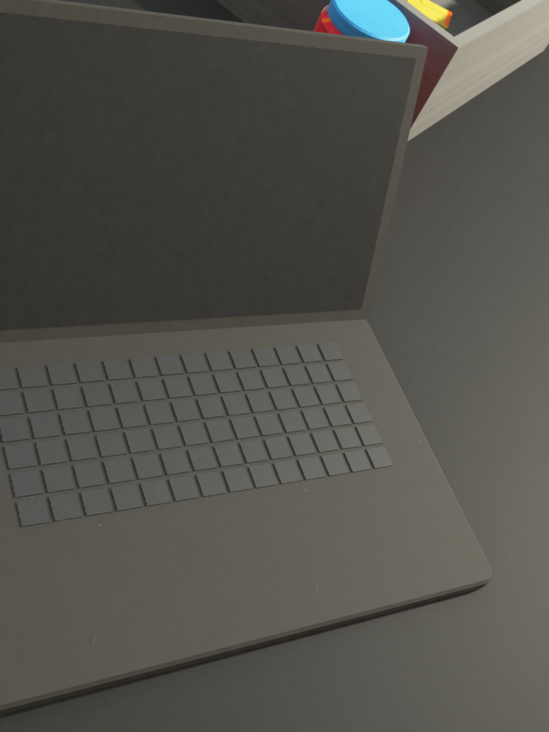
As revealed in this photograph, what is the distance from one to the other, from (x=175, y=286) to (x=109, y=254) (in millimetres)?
56

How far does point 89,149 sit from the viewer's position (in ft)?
1.782

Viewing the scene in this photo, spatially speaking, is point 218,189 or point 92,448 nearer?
point 92,448

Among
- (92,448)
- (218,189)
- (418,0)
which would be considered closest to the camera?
(92,448)

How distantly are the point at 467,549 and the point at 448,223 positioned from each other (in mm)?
365

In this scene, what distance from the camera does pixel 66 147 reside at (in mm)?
536

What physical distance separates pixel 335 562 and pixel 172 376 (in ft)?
0.550

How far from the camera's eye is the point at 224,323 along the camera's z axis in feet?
2.135

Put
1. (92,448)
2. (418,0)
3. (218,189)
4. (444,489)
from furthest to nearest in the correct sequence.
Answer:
(418,0)
(444,489)
(218,189)
(92,448)

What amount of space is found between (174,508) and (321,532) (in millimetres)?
99

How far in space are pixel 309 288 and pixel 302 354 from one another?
5.2cm

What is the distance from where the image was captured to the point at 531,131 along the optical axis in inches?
40.42

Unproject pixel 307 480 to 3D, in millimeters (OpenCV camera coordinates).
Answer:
(22, 77, 596)

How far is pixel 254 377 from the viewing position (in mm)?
633

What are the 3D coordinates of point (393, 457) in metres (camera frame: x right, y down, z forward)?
(0.086, 0.066, 0.636)

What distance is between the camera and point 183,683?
0.496 metres

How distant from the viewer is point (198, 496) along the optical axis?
1.828ft

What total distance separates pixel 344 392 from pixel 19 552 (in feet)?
0.876

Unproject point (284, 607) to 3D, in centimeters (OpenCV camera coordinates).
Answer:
(0.6, 14.6, 53.4)

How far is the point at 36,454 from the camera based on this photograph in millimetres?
535

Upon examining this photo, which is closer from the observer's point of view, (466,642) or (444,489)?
(466,642)

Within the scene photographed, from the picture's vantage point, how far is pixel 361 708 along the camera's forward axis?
52.5cm
